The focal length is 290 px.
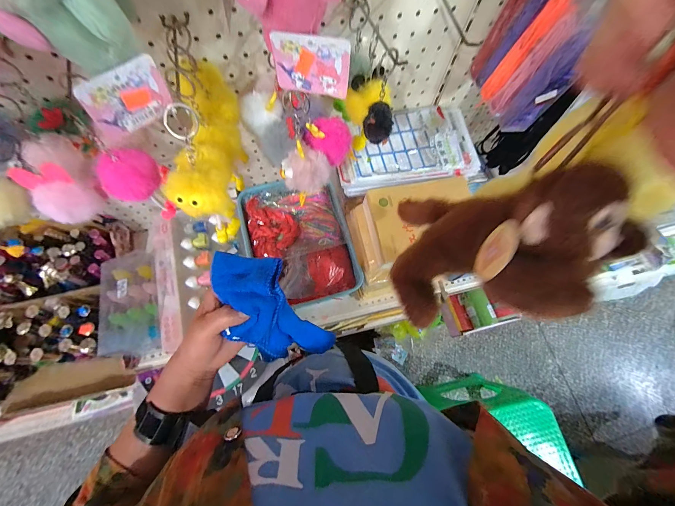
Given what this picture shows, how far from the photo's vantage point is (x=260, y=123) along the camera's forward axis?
1.174 ft

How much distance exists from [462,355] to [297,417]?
124.6 cm

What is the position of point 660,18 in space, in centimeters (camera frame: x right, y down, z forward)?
(12.9, -9.4, 11.5)

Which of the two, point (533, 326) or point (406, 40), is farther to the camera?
point (533, 326)

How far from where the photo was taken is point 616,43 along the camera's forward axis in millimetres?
128

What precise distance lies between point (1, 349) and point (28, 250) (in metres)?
0.179

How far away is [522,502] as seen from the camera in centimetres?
17.5

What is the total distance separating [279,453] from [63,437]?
1469 millimetres

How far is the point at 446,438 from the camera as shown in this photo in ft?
0.771

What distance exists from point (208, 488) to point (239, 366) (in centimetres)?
61.4

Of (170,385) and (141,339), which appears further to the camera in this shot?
(141,339)

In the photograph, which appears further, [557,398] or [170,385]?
[557,398]

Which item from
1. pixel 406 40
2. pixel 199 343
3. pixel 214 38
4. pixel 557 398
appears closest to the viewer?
pixel 199 343

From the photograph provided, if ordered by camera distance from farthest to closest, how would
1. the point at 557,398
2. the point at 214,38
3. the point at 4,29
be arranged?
the point at 557,398
the point at 214,38
the point at 4,29

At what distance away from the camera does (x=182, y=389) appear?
32.0cm

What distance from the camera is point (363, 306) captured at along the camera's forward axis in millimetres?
631

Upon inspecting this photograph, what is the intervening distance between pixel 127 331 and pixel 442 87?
0.676m

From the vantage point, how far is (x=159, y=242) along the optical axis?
54.5 centimetres

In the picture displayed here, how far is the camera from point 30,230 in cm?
52.9

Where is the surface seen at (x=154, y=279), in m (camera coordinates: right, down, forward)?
(-0.331, 0.048, 0.517)

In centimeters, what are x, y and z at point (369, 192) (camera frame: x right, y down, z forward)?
(5.3, -10.0, 47.4)

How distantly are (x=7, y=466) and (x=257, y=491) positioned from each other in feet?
5.218

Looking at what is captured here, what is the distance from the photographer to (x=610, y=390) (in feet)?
4.064
